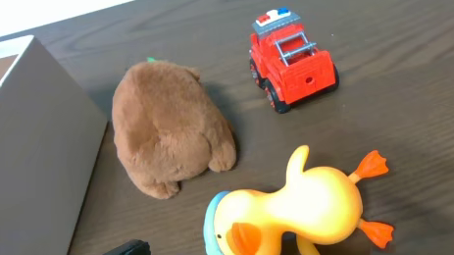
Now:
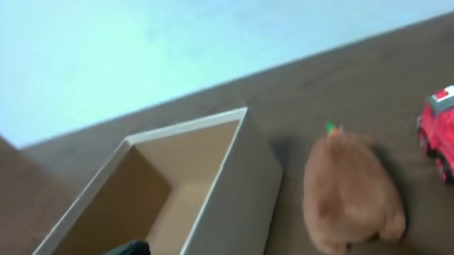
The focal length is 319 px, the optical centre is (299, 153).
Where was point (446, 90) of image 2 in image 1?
[268, 14]
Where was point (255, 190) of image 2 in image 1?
[58, 137]
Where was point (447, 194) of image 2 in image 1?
[277, 121]
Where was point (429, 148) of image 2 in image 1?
[260, 78]
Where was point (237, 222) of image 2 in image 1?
[27, 173]
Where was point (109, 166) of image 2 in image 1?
out of view
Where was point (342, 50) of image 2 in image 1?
out of view
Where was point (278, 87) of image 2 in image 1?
[104, 31]
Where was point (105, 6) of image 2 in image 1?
out of view
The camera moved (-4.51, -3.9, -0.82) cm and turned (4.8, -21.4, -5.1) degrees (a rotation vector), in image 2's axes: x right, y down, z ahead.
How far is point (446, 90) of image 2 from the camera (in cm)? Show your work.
Same point in image 1: (268, 14)
Lens distortion: small
Without the rotation = (268, 14) rotated by (-4.8, 21.4, 5.1) degrees = (400, 43)
Parallax in y = 43 - 90 = -47 px
Pixels from centre = 43 - 153 = -110 px
Depth = (focal length * move down - pixels from centre * move ahead) / parallax = (319 * (-3.9) - (-110) * (-0.82)) / (-47) = (-1244.1 - 90.2) / (-47) = -1334.3 / (-47) = 28.4 cm
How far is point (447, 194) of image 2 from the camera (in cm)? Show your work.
Same point in image 1: (277, 121)
Lens distortion: small
Without the rotation = (277, 121) rotated by (-4.8, 21.4, 5.1) degrees = (401, 151)
Parallax in x = 401 - 447 = -46 px
Pixels from centre = 401 - 299 = 102 px
Depth = (focal length * move right - pixels from centre * move ahead) / parallax = (319 * (-4.51) - 102 * (-0.82)) / (-46) = (-1438.69 - (-83.64)) / (-46) = -1355.05 / (-46) = 29.5 cm
